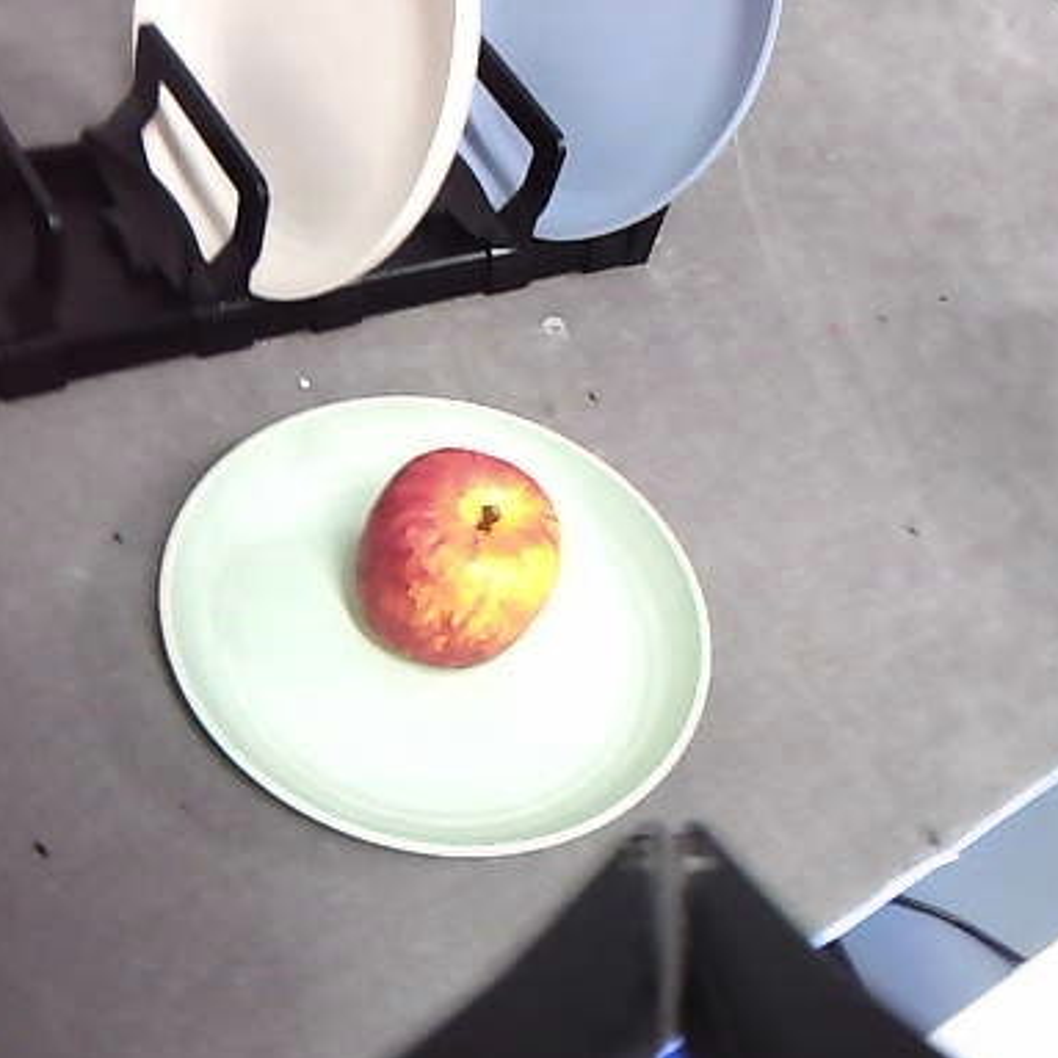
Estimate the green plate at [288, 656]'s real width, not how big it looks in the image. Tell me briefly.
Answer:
My estimate is 0.201 m.
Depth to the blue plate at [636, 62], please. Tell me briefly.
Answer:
It's 0.585 m away.
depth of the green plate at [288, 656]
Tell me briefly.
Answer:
About 0.453 m from the camera.
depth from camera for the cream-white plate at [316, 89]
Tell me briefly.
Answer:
Close to 0.514 m.
